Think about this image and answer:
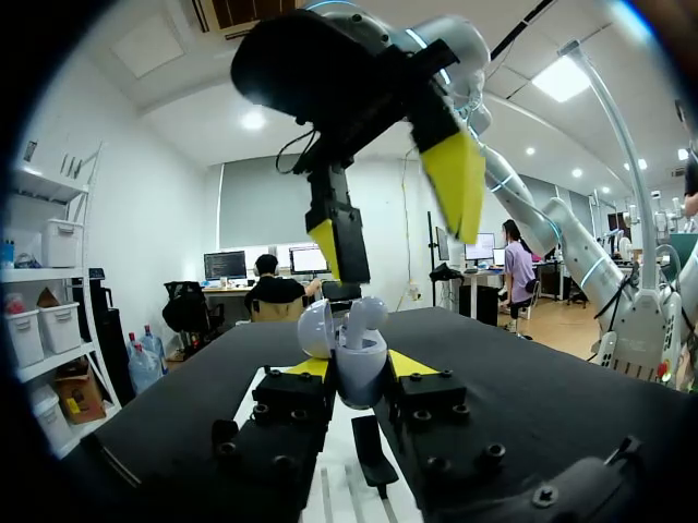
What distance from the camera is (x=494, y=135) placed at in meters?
2.19

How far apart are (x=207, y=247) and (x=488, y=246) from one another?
12.119 ft

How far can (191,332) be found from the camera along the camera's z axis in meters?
1.58

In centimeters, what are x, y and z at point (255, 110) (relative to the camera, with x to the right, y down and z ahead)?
(-99.7, -149.1, 166.6)

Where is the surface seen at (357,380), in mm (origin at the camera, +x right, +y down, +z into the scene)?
(-1, 49, 89)

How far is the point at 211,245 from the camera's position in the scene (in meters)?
2.62

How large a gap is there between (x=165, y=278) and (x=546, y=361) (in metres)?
2.79

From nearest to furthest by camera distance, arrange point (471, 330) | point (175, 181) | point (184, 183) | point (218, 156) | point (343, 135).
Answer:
point (343, 135), point (471, 330), point (175, 181), point (184, 183), point (218, 156)

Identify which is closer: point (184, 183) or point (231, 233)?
point (184, 183)

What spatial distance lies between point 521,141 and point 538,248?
287.0cm

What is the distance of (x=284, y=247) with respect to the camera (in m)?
2.77

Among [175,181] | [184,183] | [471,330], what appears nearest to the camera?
[471,330]

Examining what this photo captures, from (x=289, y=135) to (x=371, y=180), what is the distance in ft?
4.08

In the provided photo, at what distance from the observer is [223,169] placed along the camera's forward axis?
2.63 m

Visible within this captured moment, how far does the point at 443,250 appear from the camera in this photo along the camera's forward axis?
2.25 metres

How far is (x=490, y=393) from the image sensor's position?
0.22 meters

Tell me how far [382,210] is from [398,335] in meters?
2.65

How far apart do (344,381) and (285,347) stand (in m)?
0.41

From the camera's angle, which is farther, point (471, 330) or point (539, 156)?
point (539, 156)

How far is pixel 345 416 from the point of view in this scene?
0.21 meters

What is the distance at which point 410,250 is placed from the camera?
9.961 feet

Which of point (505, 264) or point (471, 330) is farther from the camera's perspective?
point (505, 264)

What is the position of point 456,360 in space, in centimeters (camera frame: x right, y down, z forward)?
(16.0, 15.7, 33.5)
